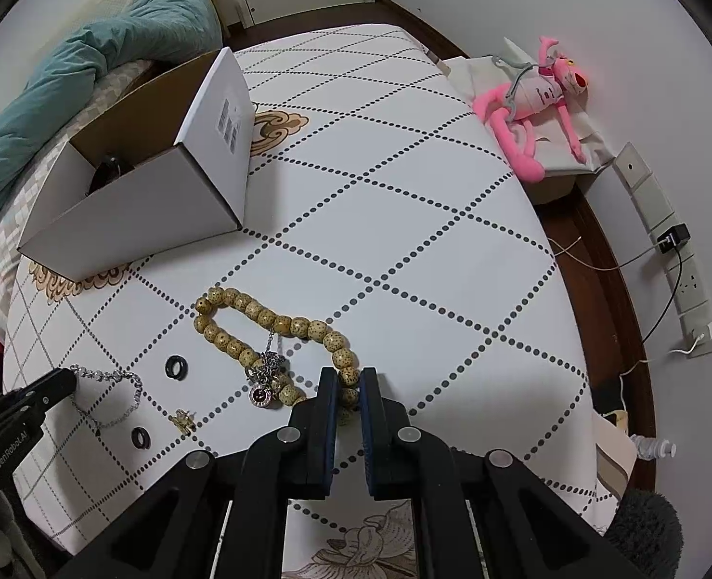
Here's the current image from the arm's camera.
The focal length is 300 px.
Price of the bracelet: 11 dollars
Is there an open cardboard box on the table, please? Yes, there is an open box on the table.
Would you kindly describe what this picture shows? A black gripper reaches over a white table with a dotted diamond pattern, where a string of tan beads, small pieces of jewellery and an open box are lying, with a pink plush toy off to the side.
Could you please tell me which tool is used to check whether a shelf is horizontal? A spirit level
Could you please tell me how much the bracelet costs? The bracelet costs 11 dollars.
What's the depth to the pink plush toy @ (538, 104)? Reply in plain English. Roughly 0.465 metres.
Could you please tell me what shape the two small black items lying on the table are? Round, like rings
